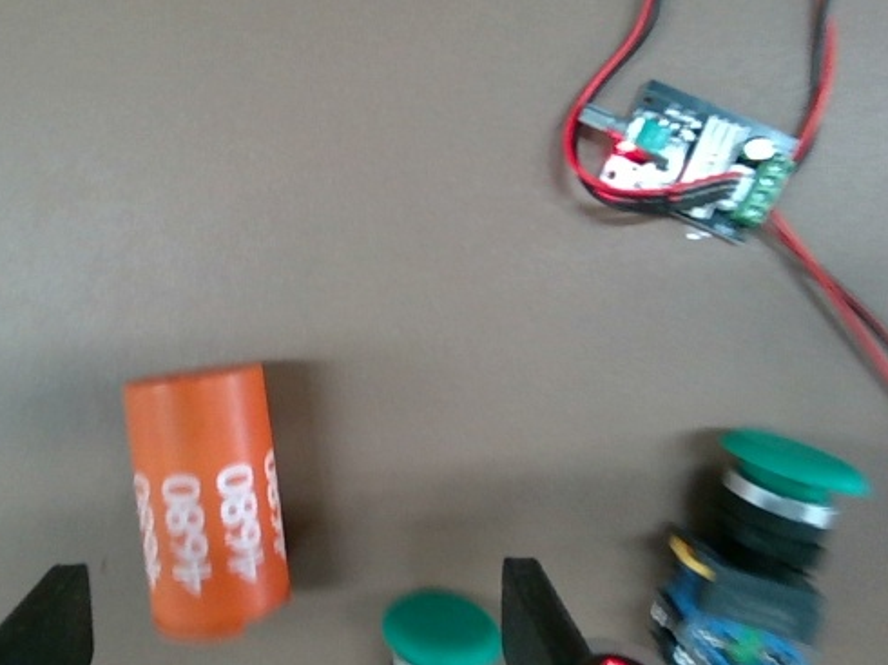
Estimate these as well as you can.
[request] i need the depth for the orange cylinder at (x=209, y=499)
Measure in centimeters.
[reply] about 21.2 centimeters
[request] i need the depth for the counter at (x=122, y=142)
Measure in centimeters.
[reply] about 24.9 centimeters
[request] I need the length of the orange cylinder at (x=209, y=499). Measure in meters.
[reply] about 0.080 meters
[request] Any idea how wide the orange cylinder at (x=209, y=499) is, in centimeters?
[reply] about 4.3 centimeters
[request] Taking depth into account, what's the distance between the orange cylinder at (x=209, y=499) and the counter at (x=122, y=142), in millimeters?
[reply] about 129 millimeters
